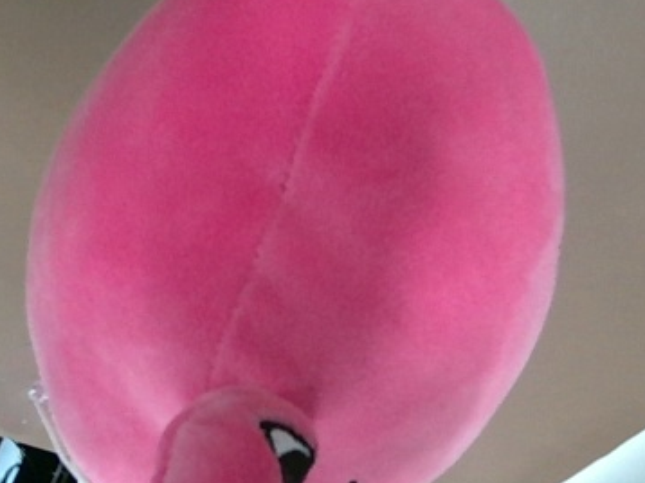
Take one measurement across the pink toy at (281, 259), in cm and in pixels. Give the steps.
Real span ≈ 16.0 cm
Edges: (83, 480), (506, 9)
Span in pixels = √((506 - 83)² + (480 - 9)²) = 633 px
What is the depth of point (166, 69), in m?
0.165
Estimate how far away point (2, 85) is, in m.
0.570
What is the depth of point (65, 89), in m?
0.558
